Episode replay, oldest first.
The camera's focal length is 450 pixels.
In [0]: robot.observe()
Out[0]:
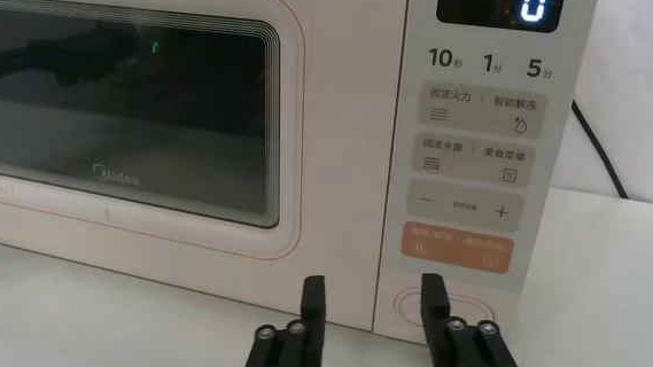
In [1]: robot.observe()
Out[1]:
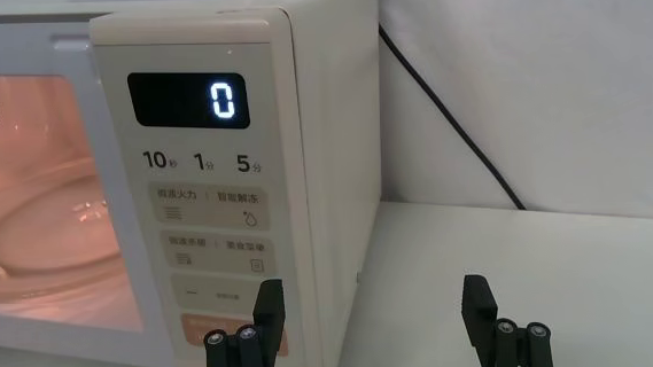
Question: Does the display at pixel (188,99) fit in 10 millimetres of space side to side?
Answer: No

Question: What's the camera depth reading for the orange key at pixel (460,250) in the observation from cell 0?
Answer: Estimated at 243 millimetres.

